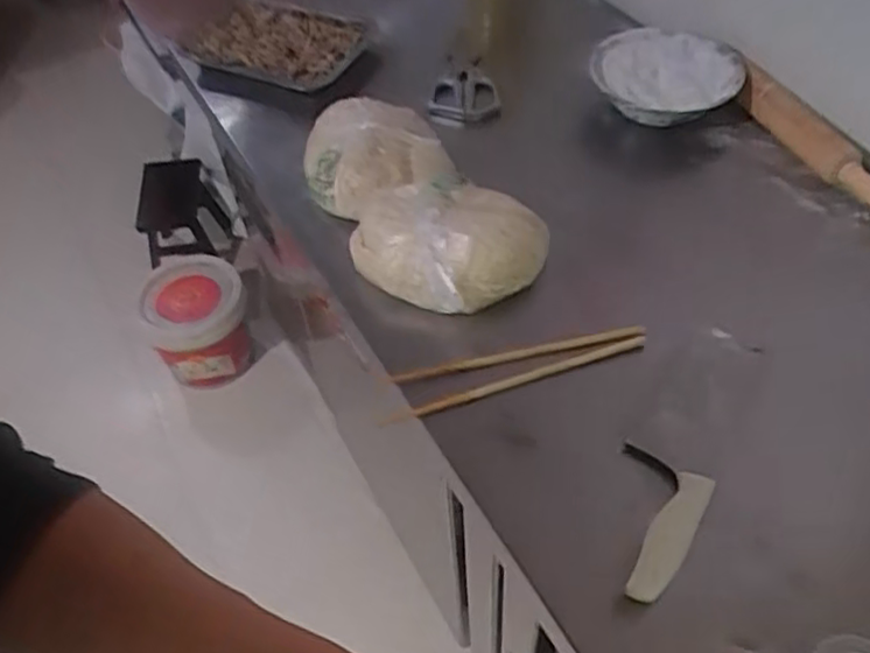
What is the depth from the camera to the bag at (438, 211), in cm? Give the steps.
Opposite edges: (316, 118), (521, 290)
Actual span across the view ≈ 27.9 cm
Apparent span = √((521 - 316)² + (290 - 118)²) = 268 px
Focal length ≈ 770 px
Distance from the camera = focal length · actual span / apparent span = 770 · 27.9 / 268 = 80.2 cm
